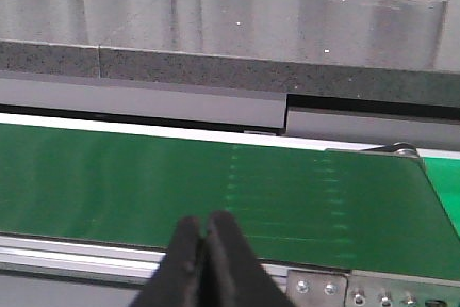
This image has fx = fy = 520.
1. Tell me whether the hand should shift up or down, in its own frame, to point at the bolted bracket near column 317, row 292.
down
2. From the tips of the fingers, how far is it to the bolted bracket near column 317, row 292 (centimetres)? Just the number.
21.3
